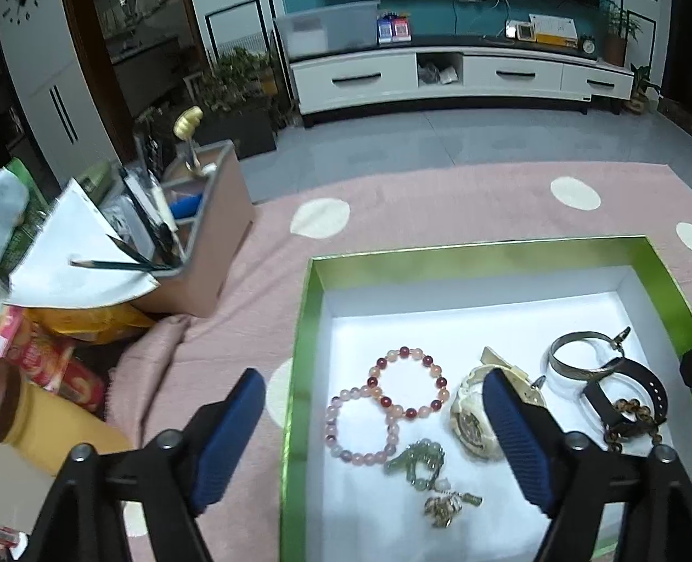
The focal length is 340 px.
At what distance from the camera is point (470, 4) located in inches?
51.12

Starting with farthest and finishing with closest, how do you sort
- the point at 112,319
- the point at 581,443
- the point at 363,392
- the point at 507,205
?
1. the point at 507,205
2. the point at 112,319
3. the point at 363,392
4. the point at 581,443

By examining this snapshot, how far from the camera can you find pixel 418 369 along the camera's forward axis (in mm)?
240

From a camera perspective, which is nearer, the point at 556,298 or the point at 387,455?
the point at 387,455

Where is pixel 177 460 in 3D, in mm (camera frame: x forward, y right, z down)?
(66, -42, 43)

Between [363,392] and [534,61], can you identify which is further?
[534,61]

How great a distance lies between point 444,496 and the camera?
0.174 metres

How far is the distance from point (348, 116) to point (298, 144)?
1.052 feet

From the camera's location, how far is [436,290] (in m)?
0.250

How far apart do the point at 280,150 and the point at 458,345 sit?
151.4 centimetres

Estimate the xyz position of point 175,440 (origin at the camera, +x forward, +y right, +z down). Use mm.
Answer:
(70, -43, 40)

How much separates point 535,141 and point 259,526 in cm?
168.6

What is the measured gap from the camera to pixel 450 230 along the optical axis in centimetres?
33.5

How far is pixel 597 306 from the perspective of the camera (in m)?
0.238

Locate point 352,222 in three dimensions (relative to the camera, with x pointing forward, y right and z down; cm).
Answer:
(36.4, 0.6, -6.3)

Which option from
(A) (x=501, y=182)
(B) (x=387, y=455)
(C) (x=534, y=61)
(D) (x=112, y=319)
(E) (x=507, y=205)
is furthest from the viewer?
(C) (x=534, y=61)

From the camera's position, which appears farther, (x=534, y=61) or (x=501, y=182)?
(x=534, y=61)

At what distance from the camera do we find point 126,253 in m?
0.245

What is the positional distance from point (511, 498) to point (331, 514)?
0.382 feet

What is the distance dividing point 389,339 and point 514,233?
0.592ft

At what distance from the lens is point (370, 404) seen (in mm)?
229

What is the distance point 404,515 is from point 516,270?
7.49 inches

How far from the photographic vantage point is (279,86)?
5.120 ft
